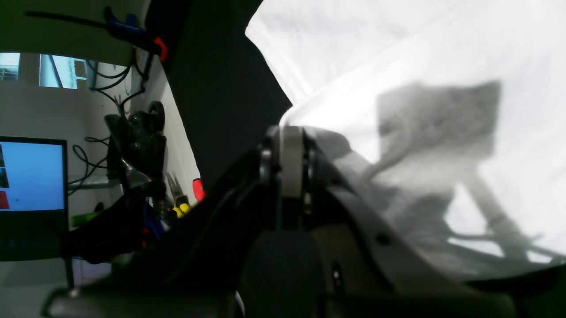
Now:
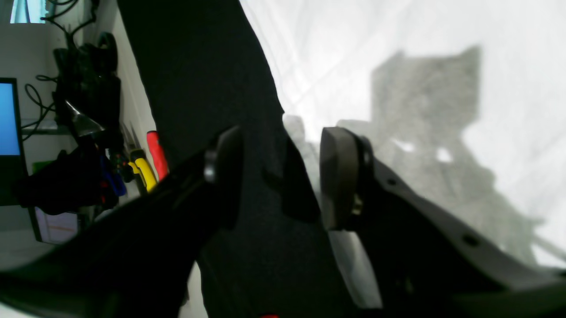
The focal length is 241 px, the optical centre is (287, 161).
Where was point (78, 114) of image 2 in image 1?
[130, 169]
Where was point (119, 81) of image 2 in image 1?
[164, 139]
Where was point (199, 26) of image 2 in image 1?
[242, 96]
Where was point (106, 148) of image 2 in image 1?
[149, 197]
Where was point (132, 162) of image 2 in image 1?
[177, 207]
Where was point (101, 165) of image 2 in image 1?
[143, 213]
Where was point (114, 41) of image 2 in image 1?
[162, 108]
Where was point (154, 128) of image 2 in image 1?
[198, 176]
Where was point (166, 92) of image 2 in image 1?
[211, 146]
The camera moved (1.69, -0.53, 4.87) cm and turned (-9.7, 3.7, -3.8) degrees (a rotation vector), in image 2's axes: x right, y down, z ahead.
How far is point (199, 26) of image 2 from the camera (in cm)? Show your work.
Match in image 1: (242, 96)
Lens distortion: small
With the camera's turn undone = (242, 96) rotated by (9.7, -3.7, 3.8) degrees = (228, 45)
Shift in x = 228 - 199 = 29 px
Pixels from centre = 228 - 287 = -59 px
Depth = (focal length × move right - pixels from centre × move ahead) / shift = (241 × 1.69 - (-59) × 4.87) / 29 = (407.29 - (-287.33)) / 29 = 694.62 / 29 = 24.0 cm
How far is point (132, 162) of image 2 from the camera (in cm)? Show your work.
Match in image 1: (177, 207)
Lens distortion: small
With the camera's turn undone = (177, 207) rotated by (9.7, -3.7, 3.8) degrees = (158, 158)
Shift in x = 158 - 132 = 26 px
Pixels from centre = 158 - 287 = -129 px
Depth = (focal length × move right - pixels from centre × move ahead) / shift = (241 × 1.69 - (-129) × 4.87) / 26 = (407.29 - (-628.23)) / 26 = 1035.52 / 26 = 39.8 cm
